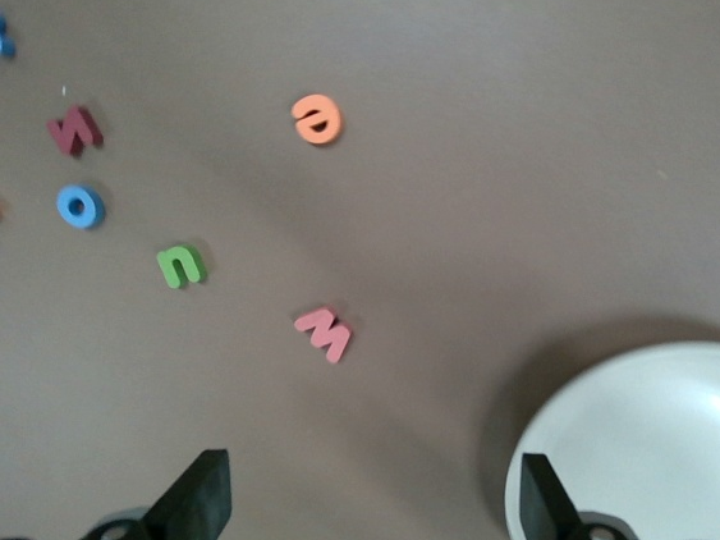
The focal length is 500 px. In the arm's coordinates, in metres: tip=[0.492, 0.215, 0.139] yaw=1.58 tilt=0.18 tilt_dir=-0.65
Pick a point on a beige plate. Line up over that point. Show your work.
Beige plate: at (665, 451)
Spot straight below the gripper: (417, 323)
Error right in the image: about 0.151 m
Error up in the image: about -0.077 m
Image right, in the arm's axes = (cos(yaw), sin(yaw)) = (cos(1.58), sin(1.58)) = (-0.009, 1.000)
Image up, in the arm's axes = (-sin(yaw), cos(yaw)) = (-1.000, -0.009)
Move = error right * image right + error up * image up = 0.151 * (-0.009, 1.000) + (-0.077) * (-1.000, -0.009) = (0.076, 0.152) m
New position = tip + move = (0.492, 0.215) + (0.076, 0.152) = (0.568, 0.367) m
Length of the move = sqrt(0.076^2 + 0.152^2) = 0.170 m
Lined up before moving (within 0.02 m)? 0.170 >= 0.02, so no
